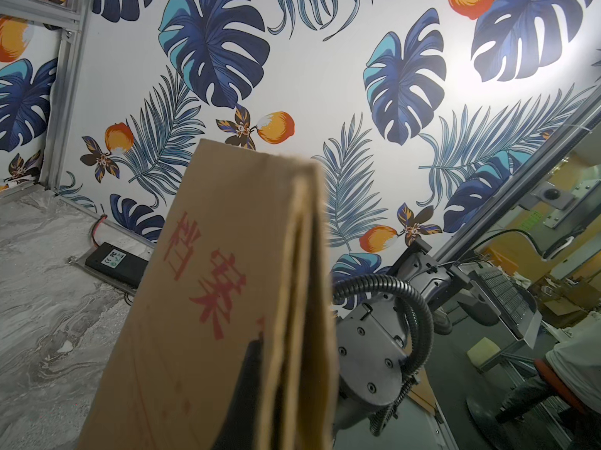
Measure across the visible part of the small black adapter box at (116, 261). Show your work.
Real span: about 6.5 cm
Edges: (110, 276), (122, 250)
Span in the image = sqrt((122 - 110)^2 + (276 - 250)^2) = 29 px
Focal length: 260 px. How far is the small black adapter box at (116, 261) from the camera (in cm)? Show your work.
Distance = focal length * real span / span in the image = 260 * 6.5 / 29 = 58.3 cm
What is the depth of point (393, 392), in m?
0.189
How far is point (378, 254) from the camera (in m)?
0.718
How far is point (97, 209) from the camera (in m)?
0.769
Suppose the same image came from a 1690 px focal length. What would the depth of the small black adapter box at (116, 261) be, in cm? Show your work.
Distance = focal length * real span / span in the image = 1690 * 6.5 / 29 = 378.8 cm
